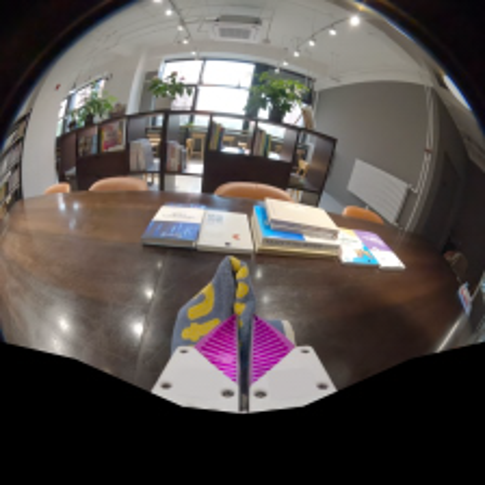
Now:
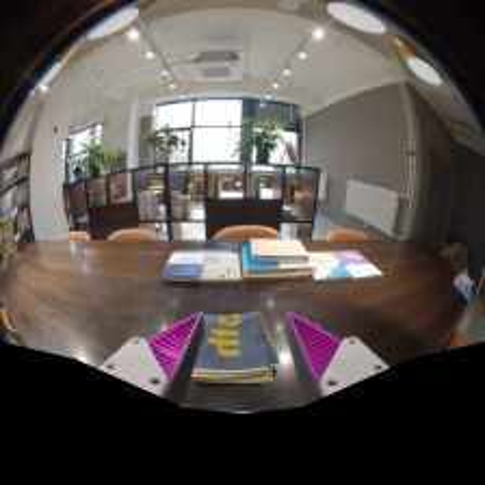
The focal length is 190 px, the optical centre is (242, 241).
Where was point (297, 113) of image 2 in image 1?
[311, 86]
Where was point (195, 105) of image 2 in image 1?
[206, 63]
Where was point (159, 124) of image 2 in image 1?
[164, 79]
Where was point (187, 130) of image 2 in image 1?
[193, 87]
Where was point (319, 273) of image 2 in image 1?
[345, 255]
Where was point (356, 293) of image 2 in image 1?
[384, 286]
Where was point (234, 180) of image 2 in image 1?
[237, 141]
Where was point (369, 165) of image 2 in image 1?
[380, 150]
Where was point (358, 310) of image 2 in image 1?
[388, 308]
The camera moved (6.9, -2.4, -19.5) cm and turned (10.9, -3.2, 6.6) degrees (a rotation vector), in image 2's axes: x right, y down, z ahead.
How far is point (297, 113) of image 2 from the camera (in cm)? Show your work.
Match in image 1: (311, 86)
Lens distortion: too large to triangulate
Estimated depth ≈ 504.4 cm
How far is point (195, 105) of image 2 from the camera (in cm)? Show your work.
Match in image 1: (206, 63)
Lens distortion: too large to triangulate
Estimated depth ≈ 477.5 cm
